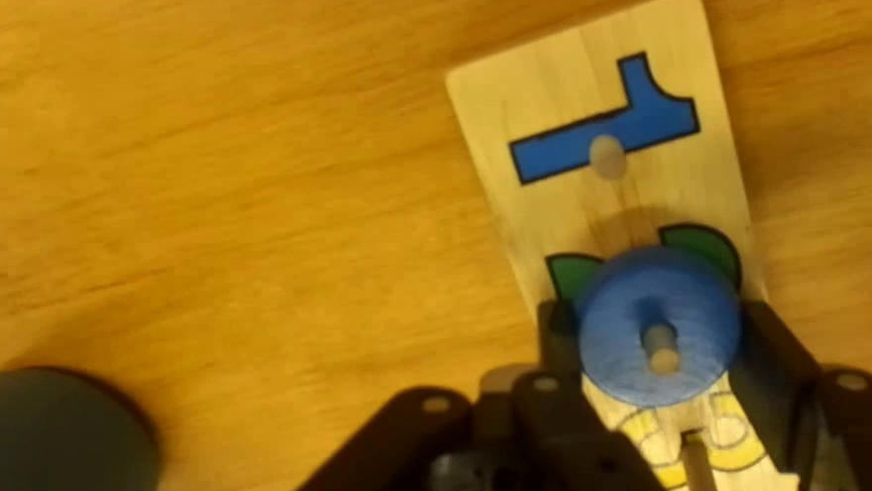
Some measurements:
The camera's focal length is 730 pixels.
Input: What's the camera depth reading for the blue disk? Roughly is fine. Answer in a sentence.
Output: The range from the camera to the blue disk is 15 centimetres.
Input: What gripper opening do I need for the blue disk? Roughly is fine. Answer in a sentence.
Output: Measured across, the blue disk comes to 3 centimetres.
